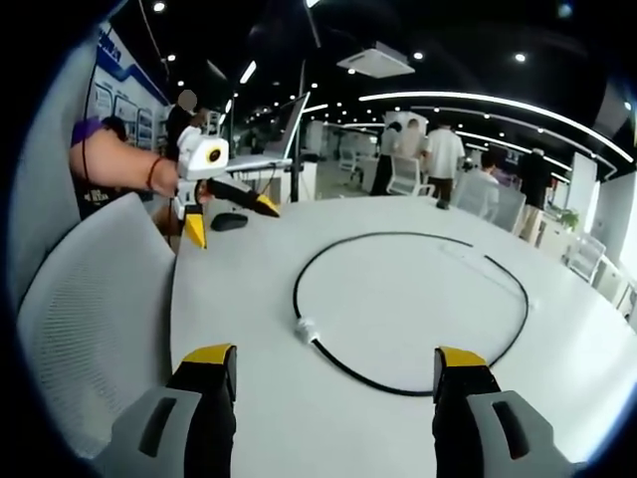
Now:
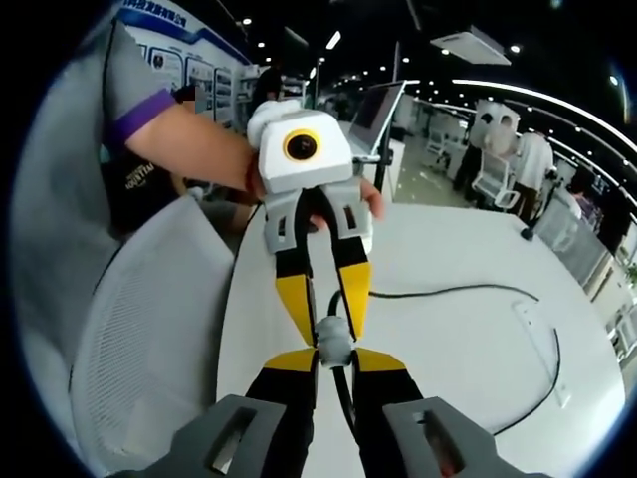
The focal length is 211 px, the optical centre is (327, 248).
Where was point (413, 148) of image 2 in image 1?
[326, 170]
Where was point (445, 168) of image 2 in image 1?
[359, 182]
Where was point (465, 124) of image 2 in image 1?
[375, 139]
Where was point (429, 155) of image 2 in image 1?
[342, 174]
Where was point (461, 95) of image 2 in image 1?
[369, 111]
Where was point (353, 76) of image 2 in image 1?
[264, 109]
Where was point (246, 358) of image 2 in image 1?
[196, 321]
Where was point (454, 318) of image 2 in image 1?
[384, 260]
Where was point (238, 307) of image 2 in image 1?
[183, 285]
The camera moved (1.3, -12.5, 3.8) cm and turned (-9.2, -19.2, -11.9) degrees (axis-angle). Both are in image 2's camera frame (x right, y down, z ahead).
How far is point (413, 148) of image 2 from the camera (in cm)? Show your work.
Same point in image 1: (326, 170)
Lens distortion: too large to triangulate
Depth ≈ 422.1 cm
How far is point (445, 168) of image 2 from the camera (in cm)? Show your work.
Same point in image 1: (359, 182)
Lens distortion: too large to triangulate
Depth ≈ 374.8 cm
